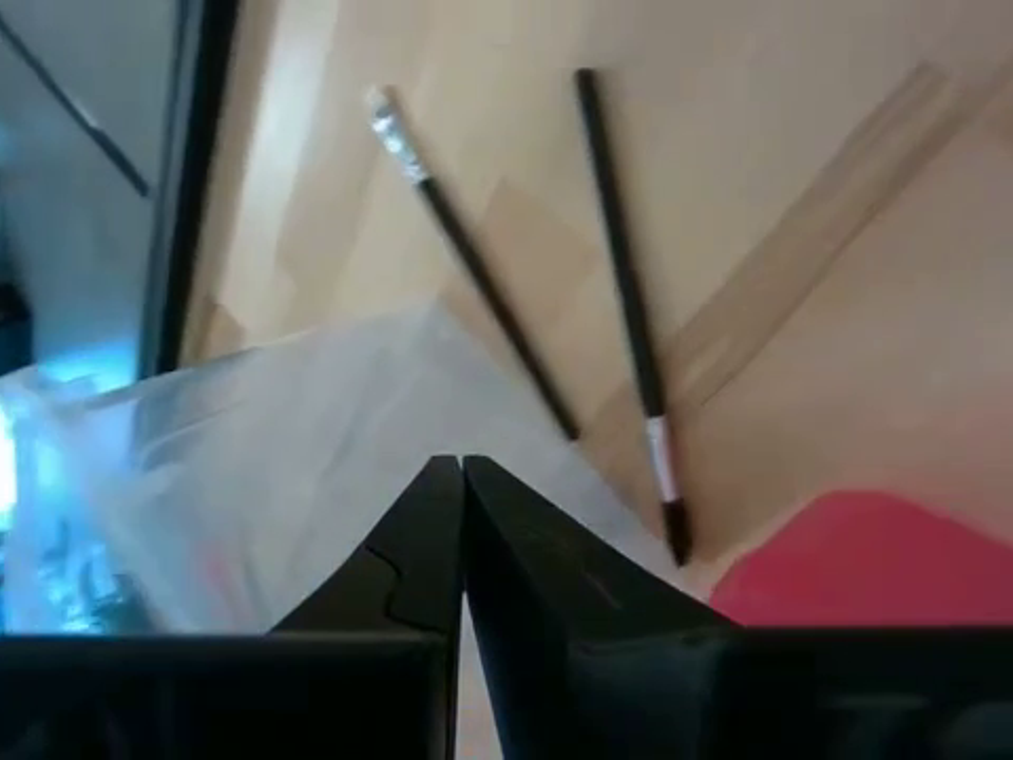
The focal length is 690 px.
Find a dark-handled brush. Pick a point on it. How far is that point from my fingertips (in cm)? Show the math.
Where the fingertips would meet: at (473, 493), depth ≈ 10.9 cm
Dark-handled brush: at (589, 98), depth ≈ 19.3 cm
Ahead = object depth - fingertip depth = 19.3 - 10.9 = 8.4 cm
Right of the fingertips ≈ 4.1 cm
Down from the fingertips ≈ -9.6 cm
Straight-line distance = sqrt(ahead^2 + right^2 + down^2) = sqrt(8.4^2 + 4.1^2 + (-9.6)^2) = 13.4 cm
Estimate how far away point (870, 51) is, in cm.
14.8
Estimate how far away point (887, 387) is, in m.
0.170
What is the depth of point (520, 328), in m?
0.243
